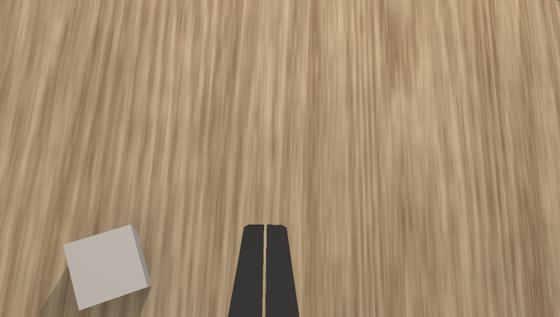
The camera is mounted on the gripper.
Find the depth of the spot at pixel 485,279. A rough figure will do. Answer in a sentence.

The spot at pixel 485,279 sits about 375 millimetres away.

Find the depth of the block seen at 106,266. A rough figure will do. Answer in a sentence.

The block seen at 106,266 sits about 278 millimetres away.

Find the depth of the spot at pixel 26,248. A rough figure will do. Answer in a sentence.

The spot at pixel 26,248 sits about 308 millimetres away.

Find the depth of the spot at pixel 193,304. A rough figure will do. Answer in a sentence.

The spot at pixel 193,304 sits about 322 millimetres away.

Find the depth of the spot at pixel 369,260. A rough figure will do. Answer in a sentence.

The spot at pixel 369,260 sits about 358 millimetres away.

